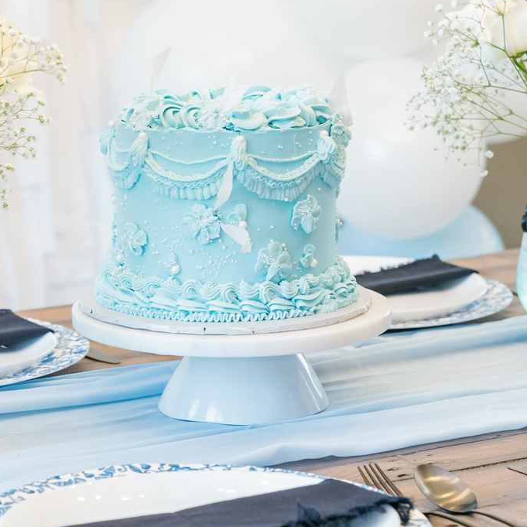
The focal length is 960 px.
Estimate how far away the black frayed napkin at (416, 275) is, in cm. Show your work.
Endpoints: (356, 279), (477, 271)
Actual span ≈ 20.5 cm
Span in pixels = √((477 - 356)² + (279 - 271)²) = 121 px
Depth = focal length × actual span / span in pixels = 960 × 20.5 / 121 = 162.6 cm
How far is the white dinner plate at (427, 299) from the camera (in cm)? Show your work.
Endpoints: (343, 259), (487, 288)
Actual span ≈ 24.2 cm
Span in pixels = √((487 - 343)² + (288 - 259)²) = 147 px
Depth = focal length × actual span / span in pixels = 960 × 24.2 / 147 = 158.0 cm
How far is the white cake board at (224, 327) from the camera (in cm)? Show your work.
Endpoints: (83, 313), (370, 302)
Actual span ≈ 33.4 cm
Span in pixels = √((370 - 83)² + (313 - 302)²) = 287 px
Depth = focal length × actual span / span in pixels = 960 × 33.4 / 287 = 111.7 cm
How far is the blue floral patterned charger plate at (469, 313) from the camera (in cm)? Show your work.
Endpoints: (394, 330), (495, 280)
Actual span ≈ 18.0 cm
Span in pixels = √((495 - 394)² + (330 - 280)²) = 113 px
Depth = focal length × actual span / span in pixels = 960 × 18.0 / 113 = 152.9 cm
